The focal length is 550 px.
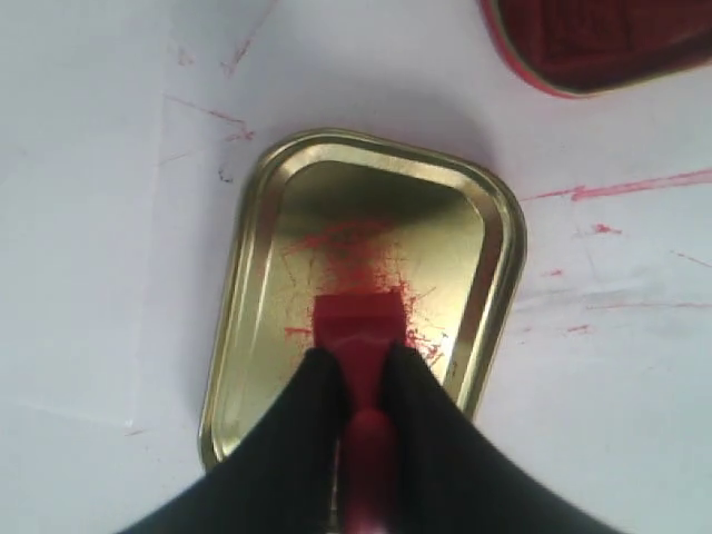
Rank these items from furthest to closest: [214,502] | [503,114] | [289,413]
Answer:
[503,114]
[289,413]
[214,502]

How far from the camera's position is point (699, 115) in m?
0.15

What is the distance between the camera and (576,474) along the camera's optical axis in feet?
0.62

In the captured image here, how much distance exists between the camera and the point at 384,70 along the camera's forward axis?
157 millimetres

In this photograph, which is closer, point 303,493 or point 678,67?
point 303,493

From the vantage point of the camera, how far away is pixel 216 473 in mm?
72

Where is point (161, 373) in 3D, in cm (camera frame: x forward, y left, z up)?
(18.9, 6.6, -4.5)

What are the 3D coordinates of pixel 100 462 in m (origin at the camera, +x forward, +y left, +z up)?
(0.202, 0.092, -0.080)

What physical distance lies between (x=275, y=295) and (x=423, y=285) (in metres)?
0.05

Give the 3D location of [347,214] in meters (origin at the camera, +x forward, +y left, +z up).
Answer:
(0.168, 0.002, 0.009)

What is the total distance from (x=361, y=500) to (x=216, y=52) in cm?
12.4

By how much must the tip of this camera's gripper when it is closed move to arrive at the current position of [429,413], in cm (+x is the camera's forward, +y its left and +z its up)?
(-3.2, -1.0, 0.5)

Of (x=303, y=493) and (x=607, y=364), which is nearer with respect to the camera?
(x=303, y=493)

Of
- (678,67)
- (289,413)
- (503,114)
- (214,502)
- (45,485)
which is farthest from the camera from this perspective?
(45,485)

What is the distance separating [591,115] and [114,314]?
6.37 inches

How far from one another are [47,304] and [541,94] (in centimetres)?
17.1

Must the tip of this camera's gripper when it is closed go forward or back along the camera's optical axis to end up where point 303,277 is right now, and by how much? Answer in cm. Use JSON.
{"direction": "forward", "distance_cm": 5.5}

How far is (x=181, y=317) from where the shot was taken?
7.20 inches

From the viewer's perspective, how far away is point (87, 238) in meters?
0.18

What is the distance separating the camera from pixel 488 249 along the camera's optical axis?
0.17 meters

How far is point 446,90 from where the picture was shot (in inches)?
6.19

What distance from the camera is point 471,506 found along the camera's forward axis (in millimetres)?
64

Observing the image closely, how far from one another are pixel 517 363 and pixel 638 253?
50 millimetres

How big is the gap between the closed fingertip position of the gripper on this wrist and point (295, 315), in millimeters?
63

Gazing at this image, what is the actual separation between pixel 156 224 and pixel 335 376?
0.10 meters

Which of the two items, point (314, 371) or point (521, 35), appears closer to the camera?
point (314, 371)

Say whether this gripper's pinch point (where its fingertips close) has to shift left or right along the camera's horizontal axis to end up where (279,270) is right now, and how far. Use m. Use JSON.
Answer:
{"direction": "left", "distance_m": 0.025}
